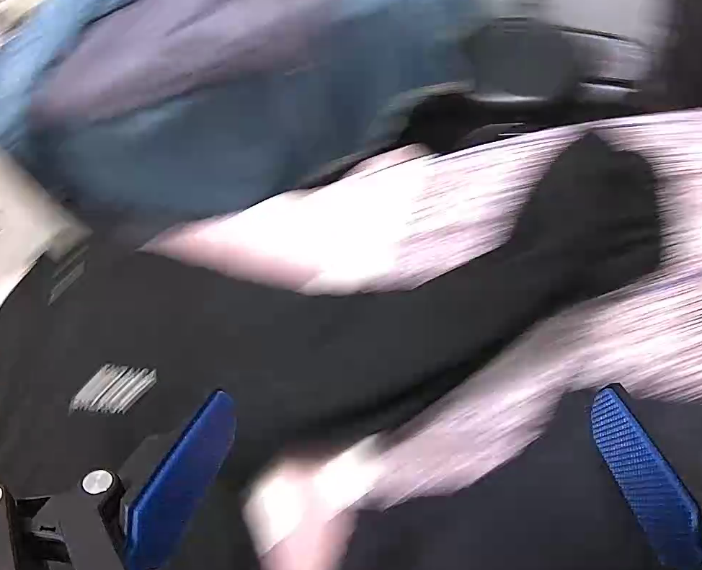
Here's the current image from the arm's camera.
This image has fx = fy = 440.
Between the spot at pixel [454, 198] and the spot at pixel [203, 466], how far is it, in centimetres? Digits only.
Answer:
31.3
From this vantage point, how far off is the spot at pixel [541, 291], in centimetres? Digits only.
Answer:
27.5
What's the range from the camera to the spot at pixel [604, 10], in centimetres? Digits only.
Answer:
80.8
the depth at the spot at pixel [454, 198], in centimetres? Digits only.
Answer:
35.9
